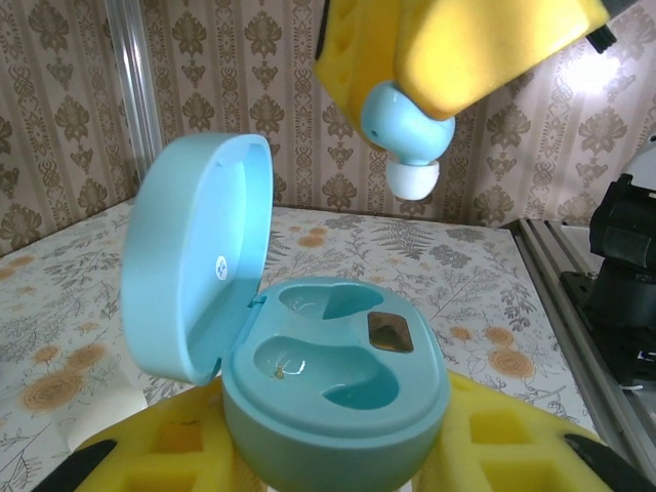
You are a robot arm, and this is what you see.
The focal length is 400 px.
What depth does the camera see pixel x=109, y=440 at?

Roughly 2.4 inches

Depth-wise, pixel x=547, y=124 or the earbud at x=410, y=128: which comes first?

The earbud at x=410, y=128

Please determine whether the free socket at x=308, y=371 is closer to the camera than pixel x=73, y=413.

Yes

From the camera's point of view, is the open case at x=338, y=410 or pixel x=378, y=157 farther away?

Pixel x=378, y=157

